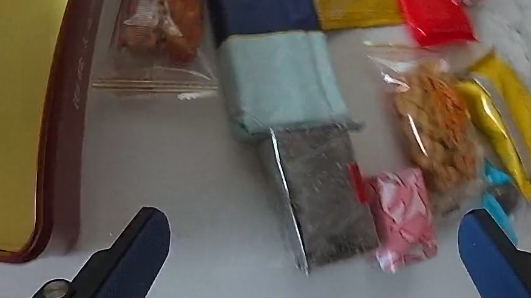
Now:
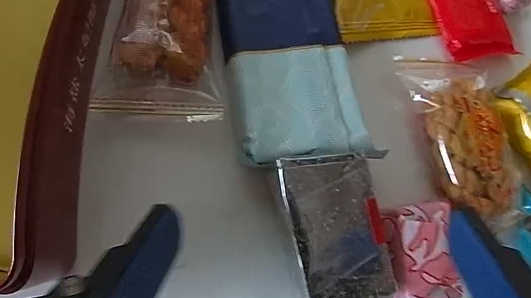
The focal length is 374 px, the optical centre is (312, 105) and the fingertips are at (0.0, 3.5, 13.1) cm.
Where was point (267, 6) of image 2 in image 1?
out of view
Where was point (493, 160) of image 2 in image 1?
[457, 133]
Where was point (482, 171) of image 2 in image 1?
[448, 142]
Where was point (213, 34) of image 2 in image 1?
[205, 19]
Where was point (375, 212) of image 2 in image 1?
[358, 176]
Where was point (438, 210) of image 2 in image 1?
[411, 175]
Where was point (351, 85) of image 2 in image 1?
[330, 66]
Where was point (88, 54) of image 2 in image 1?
[90, 36]
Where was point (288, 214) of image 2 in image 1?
[281, 178]
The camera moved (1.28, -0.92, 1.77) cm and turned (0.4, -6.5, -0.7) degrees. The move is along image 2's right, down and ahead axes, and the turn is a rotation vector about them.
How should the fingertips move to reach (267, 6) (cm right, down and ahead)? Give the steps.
Match in image 1: out of view, so can't triangulate
Estimated depth ~ 16.2 cm
Right of the camera = (x - centre x) * depth / focal length = (267 - 312) * 16.2 / 374 = -1.9 cm
Down from the camera = (y - centre y) * depth / focal length = (6 - 105) * 16.2 / 374 = -4.3 cm
Offset = (right, down, depth) - fingertips = (-1.9, -4.3, 16.2) - (0.0, 3.5, 13.1) = (-1.9, -7.8, 3.1) cm
Would closing now pinch that exact spot? no
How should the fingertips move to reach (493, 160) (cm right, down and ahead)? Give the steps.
Match in image 1: (457, 133)
Lens distortion: too large to triangulate
Estimated depth ~ 16.6 cm
Right of the camera ~ 8.8 cm
Down from the camera ~ 2.7 cm
Offset = (right, down, depth) - fingertips = (8.8, 2.7, 16.6) - (0.0, 3.5, 13.1) = (8.8, -0.8, 3.5) cm
Would closing now pinch that exact spot? no
